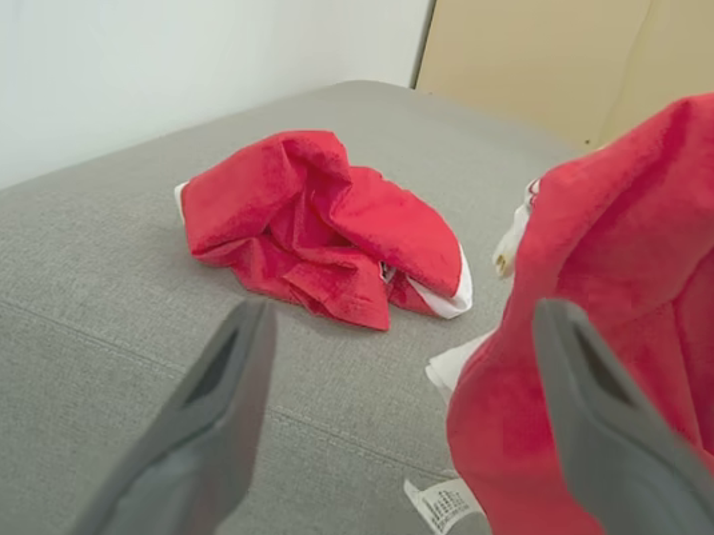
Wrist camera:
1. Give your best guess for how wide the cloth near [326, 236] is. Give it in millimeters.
About 111 millimeters.
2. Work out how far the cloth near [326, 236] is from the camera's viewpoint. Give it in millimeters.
About 473 millimeters.
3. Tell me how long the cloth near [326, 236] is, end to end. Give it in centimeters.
About 21.0 centimeters.
